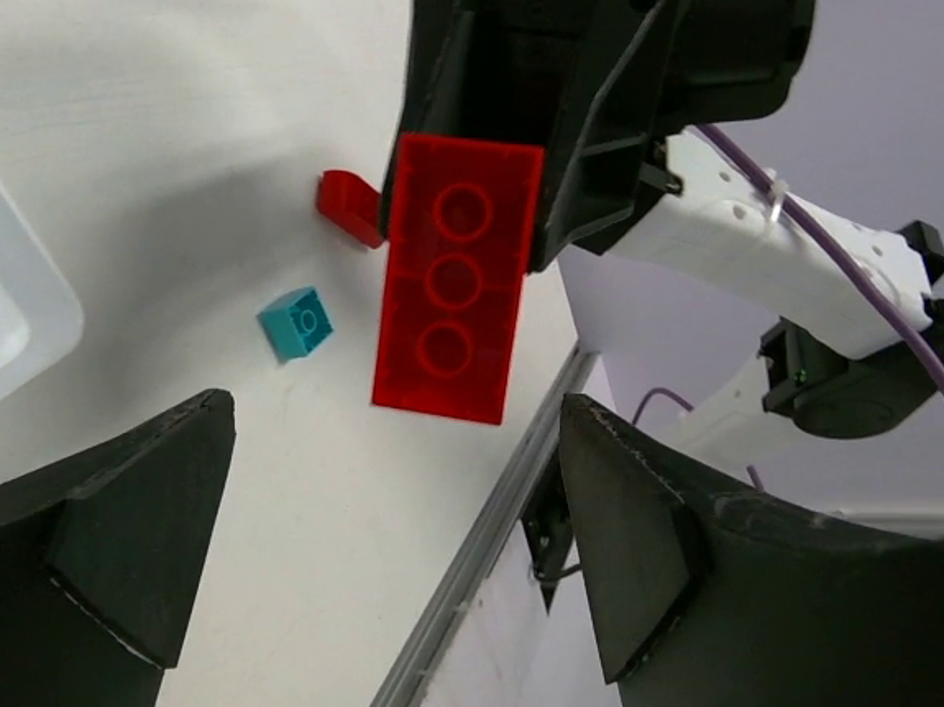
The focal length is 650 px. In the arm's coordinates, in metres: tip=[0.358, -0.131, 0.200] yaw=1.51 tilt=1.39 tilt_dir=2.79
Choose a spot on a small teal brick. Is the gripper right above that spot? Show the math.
Small teal brick: pixel (294, 320)
Going straight down, the gripper lands at: (367, 410)
Gap right in the image ≈ 0.138 m (measured in the arm's xy plane; from this camera angle, the point appears left of the landing spot)
Gap up in the image ≈ 0.102 m
Image right, in the arm's axes = (cos(yaw), sin(yaw)) = (cos(1.51), sin(1.51)) = (0.061, 0.998)
Image up, in the arm's axes = (-sin(yaw), cos(yaw)) = (-0.998, 0.061)
Move = gap right * image right + gap up * image up = 0.138 * (0.061, 0.998) + 0.102 * (-0.998, 0.061) = (-0.093, 0.144) m
Target = tip + move = (0.358, -0.131) + (-0.093, 0.144) = (0.265, 0.013) m
Length of the move = sqrt((-0.093)^2 + 0.144^2) = 0.171 m
Lined up (within 0.02 m)? 0.171 >= 0.02, so no
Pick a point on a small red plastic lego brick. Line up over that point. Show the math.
Small red plastic lego brick: pixel (467, 192)
Going straight down, the gripper lands at: (367, 410)
Gap right in the image ≈ -0.008 m (measured in the arm's xy plane; from this camera angle, the point appears right of the landing spot)
Gap up in the image ≈ 0.045 m
Image right, in the arm's axes = (cos(yaw), sin(yaw)) = (cos(1.51), sin(1.51)) = (0.061, 0.998)
Image up, in the arm's axes = (-sin(yaw), cos(yaw)) = (-0.998, 0.061)
Move = gap right * image right + gap up * image up = -0.008 * (0.061, 0.998) + 0.045 * (-0.998, 0.061) = (-0.045, -0.005) m
Target = tip + move = (0.358, -0.131) + (-0.045, -0.005) = (0.313, -0.136) m
Length of the move = sqrt((-0.045)^2 + (-0.005)^2) = 0.045 m
Already lined up (within 0.02 m)? 0.045 >= 0.02, so no
